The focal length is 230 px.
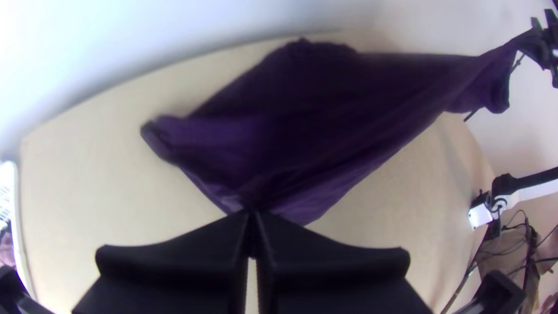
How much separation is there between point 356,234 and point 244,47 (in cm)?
48.1

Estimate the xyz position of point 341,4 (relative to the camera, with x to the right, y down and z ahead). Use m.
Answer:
(0.276, -0.621, 0.750)

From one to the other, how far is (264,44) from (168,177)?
408 mm

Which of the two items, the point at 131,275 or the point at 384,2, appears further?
the point at 384,2

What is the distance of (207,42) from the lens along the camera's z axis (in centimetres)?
62.7

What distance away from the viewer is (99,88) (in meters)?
0.515

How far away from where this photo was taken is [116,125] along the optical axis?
0.343 metres

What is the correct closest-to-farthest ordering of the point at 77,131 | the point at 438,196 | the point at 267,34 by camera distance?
the point at 77,131 < the point at 438,196 < the point at 267,34

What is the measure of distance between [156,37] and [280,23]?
1.406 ft

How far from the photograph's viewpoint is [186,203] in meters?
0.311

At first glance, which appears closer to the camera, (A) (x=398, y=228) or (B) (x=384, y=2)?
(A) (x=398, y=228)

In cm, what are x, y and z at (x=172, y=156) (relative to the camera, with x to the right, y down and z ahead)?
(-16.7, -0.1, 32.8)

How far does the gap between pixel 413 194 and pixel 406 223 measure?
6.6 centimetres

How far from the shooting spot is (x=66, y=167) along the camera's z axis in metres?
0.280

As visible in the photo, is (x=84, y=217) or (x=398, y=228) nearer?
(x=84, y=217)

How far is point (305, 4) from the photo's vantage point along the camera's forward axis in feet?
2.232

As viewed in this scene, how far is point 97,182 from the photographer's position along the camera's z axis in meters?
0.288

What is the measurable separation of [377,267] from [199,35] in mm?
722

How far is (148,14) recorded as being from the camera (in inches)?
17.06

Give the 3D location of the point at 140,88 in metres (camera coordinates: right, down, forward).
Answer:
(-0.286, -0.146, 0.394)

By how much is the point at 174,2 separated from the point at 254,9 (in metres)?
0.257

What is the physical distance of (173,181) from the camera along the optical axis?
32.2cm

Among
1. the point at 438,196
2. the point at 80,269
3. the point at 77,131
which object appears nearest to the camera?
the point at 80,269
